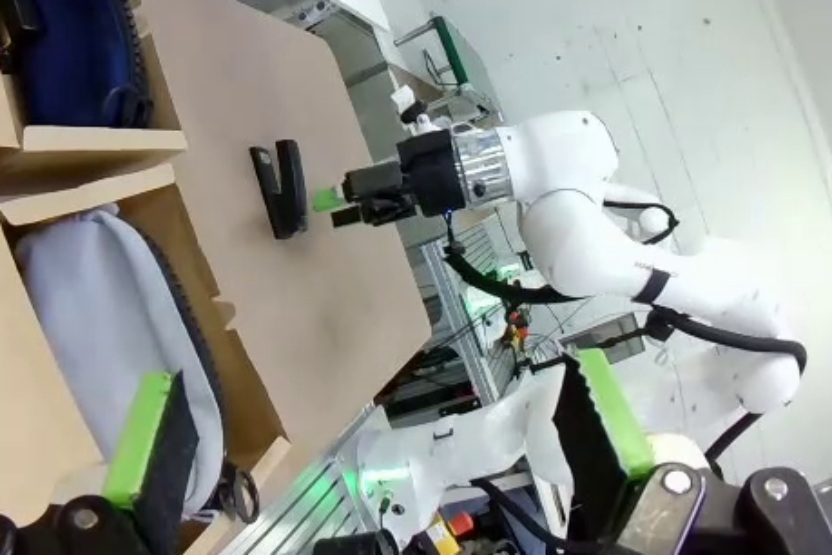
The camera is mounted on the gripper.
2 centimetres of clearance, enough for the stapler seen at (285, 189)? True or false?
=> false
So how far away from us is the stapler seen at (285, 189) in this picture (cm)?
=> 79.0 centimetres
